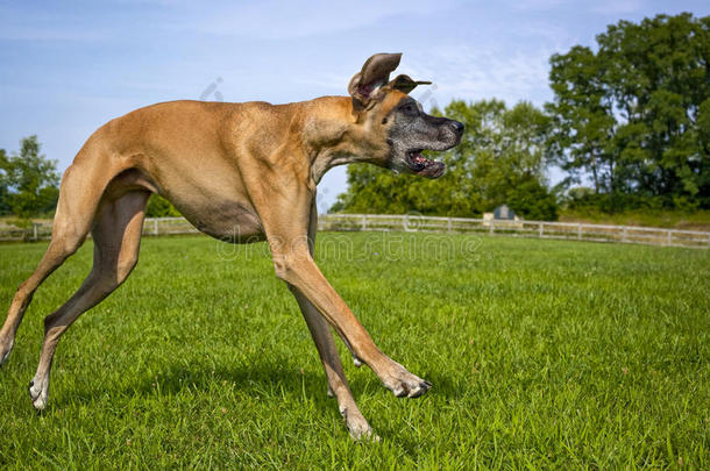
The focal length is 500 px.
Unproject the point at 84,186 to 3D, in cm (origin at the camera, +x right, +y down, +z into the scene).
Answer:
(-169, -31, 311)

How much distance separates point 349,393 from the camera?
115 inches

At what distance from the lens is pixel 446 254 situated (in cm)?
1387

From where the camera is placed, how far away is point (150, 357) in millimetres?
4293

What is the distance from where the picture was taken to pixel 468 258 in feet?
40.5

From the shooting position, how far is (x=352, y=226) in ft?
111

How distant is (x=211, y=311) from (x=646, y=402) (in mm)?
4572

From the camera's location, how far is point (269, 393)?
343cm

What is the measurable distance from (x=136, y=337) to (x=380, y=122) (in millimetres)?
3522

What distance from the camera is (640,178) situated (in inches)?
1768

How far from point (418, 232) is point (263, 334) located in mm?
25975

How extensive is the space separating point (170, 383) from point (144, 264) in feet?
27.3

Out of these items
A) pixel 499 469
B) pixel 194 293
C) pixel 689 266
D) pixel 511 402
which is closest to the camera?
pixel 499 469

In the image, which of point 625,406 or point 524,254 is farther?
point 524,254

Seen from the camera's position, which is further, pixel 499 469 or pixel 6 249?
pixel 6 249

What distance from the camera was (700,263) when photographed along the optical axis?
13.6m

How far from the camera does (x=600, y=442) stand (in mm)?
2691

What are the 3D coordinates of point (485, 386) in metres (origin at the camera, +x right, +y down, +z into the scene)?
(0.92, 1.07, 3.51)

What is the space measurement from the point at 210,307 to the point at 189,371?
2326 mm

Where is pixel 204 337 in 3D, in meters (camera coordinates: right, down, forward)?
(-1.48, 1.00, 4.88)

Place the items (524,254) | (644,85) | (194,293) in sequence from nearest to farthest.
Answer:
(194,293) → (524,254) → (644,85)

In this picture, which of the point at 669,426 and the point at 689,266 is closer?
the point at 669,426

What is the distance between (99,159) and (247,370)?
1895 millimetres
